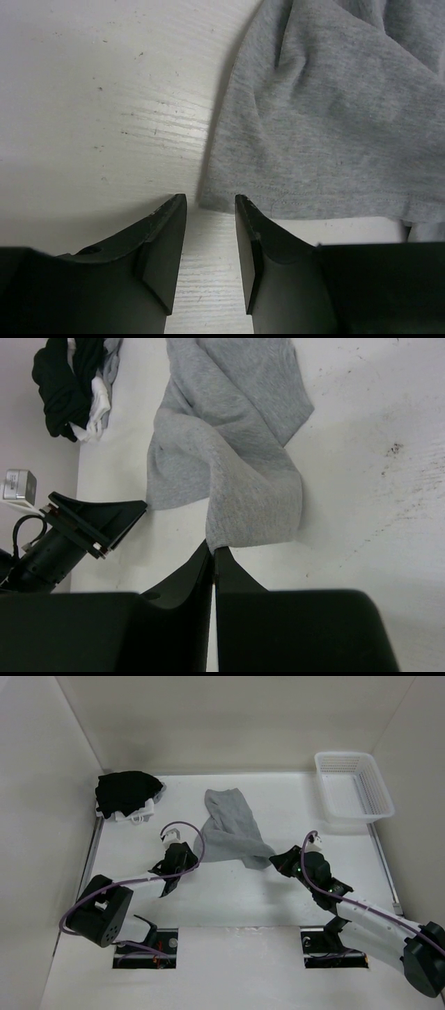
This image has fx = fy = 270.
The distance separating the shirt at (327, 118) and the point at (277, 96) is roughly 4.4 cm.
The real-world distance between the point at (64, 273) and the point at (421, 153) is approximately 24.8 cm.
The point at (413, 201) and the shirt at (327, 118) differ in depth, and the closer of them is the shirt at (327, 118).
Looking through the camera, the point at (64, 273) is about 4.2 cm away.
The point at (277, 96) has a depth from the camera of 17.8 cm.
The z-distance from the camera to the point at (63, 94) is 13.0 cm.
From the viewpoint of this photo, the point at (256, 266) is 6.5 cm away.
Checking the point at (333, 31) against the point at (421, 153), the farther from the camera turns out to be the point at (421, 153).
